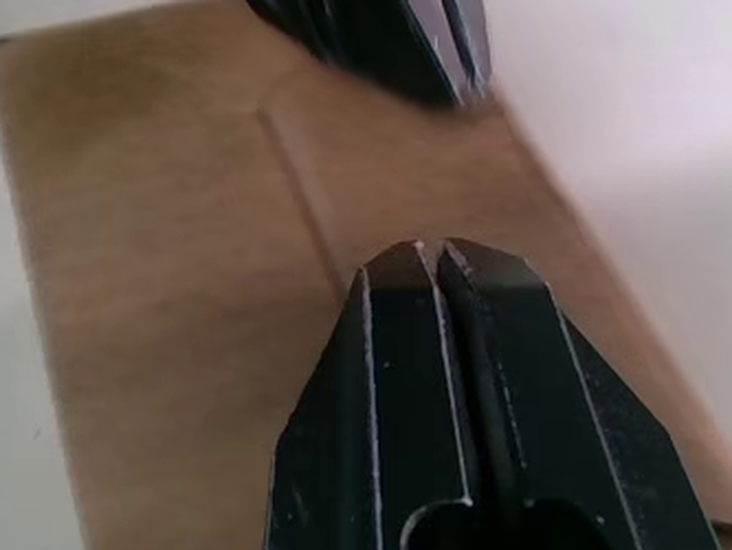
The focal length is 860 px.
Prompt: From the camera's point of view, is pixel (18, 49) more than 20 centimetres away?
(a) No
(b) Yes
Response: a

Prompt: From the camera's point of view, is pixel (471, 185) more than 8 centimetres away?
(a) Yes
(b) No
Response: a

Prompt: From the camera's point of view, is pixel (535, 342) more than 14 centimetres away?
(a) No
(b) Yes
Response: a

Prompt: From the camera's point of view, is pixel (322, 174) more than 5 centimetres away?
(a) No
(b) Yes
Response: b

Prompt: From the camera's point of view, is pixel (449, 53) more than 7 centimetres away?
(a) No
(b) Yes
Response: b

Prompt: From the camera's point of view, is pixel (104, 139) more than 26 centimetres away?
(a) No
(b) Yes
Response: a

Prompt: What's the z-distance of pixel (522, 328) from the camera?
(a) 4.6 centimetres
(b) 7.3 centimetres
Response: b

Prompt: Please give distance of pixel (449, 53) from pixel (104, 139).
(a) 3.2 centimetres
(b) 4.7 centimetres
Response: b

